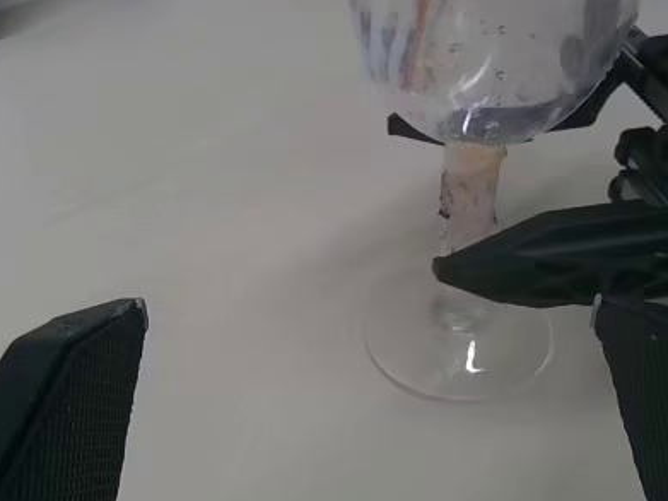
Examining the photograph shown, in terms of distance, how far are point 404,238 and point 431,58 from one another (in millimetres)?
120

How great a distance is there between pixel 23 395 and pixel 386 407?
0.149 m

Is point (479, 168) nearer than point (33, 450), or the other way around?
point (33, 450)

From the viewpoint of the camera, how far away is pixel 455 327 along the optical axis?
0.229 metres

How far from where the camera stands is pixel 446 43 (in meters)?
0.150

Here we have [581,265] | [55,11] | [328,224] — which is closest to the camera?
[581,265]

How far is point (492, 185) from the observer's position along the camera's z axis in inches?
7.57

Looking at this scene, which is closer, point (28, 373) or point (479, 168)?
point (28, 373)

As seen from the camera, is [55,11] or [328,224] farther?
[55,11]

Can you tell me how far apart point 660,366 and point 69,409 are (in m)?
0.071

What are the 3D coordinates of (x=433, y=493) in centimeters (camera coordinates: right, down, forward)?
(2.6, 6.6, 18.2)

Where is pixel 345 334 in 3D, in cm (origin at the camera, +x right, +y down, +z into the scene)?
(0.3, 2.9, 23.0)

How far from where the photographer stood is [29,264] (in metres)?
0.263

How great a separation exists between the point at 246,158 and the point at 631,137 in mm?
170

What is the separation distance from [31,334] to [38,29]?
1.421ft

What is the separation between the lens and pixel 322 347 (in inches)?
8.90

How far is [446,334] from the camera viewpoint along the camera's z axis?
227 mm

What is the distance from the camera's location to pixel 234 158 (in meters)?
0.318

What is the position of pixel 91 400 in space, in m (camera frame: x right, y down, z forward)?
(-0.028, 0.018, 0.077)

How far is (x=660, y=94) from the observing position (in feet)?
0.633

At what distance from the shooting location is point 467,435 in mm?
195

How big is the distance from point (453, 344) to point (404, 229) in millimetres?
63

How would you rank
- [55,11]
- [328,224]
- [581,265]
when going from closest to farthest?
[581,265]
[328,224]
[55,11]
